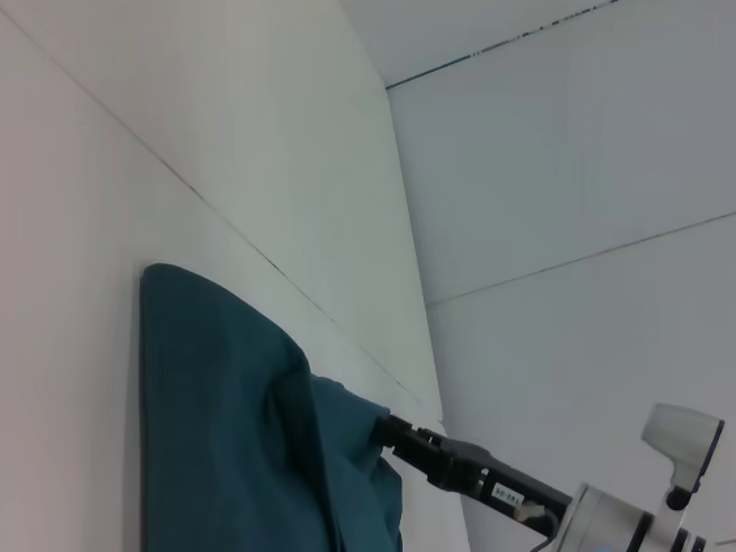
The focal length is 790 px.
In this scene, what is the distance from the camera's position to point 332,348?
0.70 m

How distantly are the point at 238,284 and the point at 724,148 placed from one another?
0.73 m

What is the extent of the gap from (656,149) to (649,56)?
0.15 m

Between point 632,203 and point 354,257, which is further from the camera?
point 632,203

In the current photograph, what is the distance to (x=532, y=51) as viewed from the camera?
119.5 cm

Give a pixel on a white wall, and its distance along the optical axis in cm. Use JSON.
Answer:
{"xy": [594, 162], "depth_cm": 108.6}

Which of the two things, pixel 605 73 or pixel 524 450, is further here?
pixel 605 73

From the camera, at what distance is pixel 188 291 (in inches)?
17.85

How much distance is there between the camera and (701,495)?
876 millimetres

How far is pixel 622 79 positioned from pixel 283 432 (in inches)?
33.29

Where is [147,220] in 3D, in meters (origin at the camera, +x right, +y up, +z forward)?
(-0.128, 0.032, 0.467)

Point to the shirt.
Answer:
(229, 451)

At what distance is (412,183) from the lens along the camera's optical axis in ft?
3.91

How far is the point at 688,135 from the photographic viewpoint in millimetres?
1045

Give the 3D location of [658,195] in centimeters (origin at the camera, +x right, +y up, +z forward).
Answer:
(37.4, 10.4, 103.1)

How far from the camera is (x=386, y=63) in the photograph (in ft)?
4.03

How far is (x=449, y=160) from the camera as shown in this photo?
3.879 ft

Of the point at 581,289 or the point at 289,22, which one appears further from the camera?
the point at 581,289

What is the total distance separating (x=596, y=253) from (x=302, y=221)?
1.551 feet
